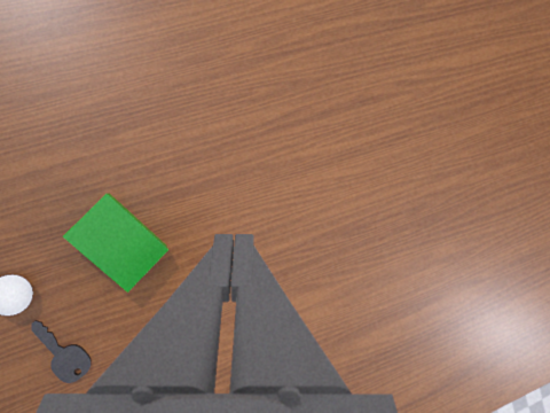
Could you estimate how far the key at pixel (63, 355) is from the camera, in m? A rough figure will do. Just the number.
0.24
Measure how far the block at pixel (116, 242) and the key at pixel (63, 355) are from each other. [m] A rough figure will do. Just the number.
0.07
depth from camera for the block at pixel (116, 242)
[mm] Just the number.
224
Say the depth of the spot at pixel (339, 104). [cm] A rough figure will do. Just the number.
28
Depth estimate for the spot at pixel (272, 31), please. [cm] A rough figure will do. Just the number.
27
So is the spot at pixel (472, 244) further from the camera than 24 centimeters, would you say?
yes
